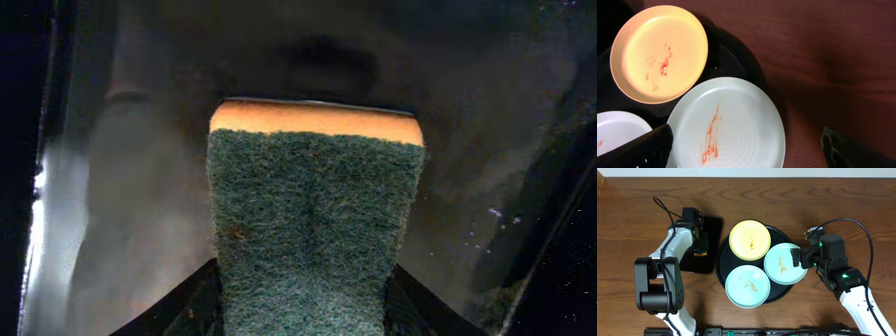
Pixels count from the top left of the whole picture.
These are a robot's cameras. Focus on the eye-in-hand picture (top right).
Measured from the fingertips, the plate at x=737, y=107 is 0.144 m away.
